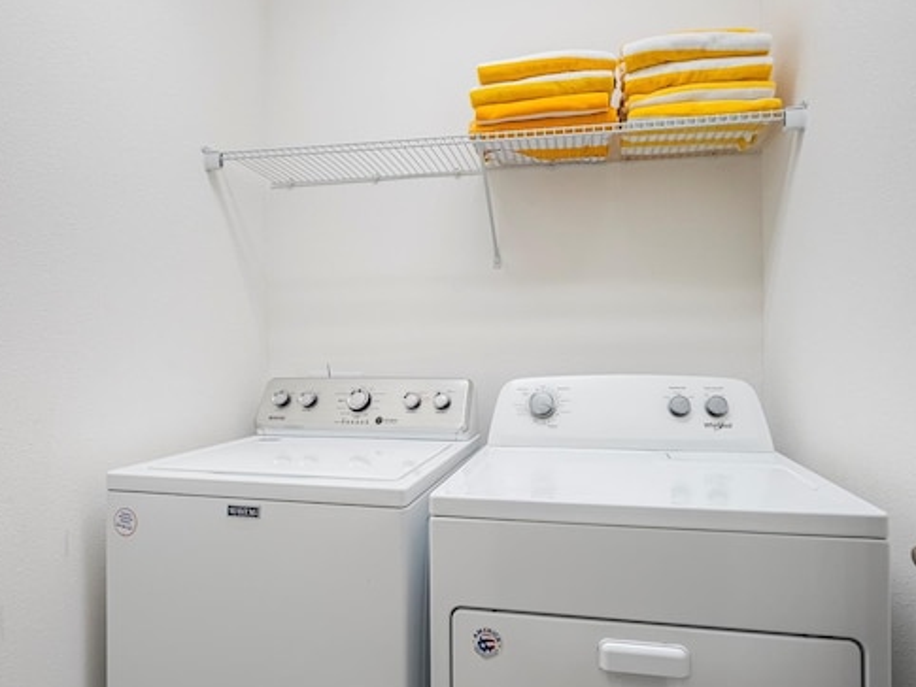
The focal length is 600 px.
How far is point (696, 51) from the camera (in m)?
1.353
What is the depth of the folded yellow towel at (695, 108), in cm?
134.6
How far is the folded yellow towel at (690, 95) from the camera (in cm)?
134.9
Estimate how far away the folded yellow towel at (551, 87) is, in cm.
140.4
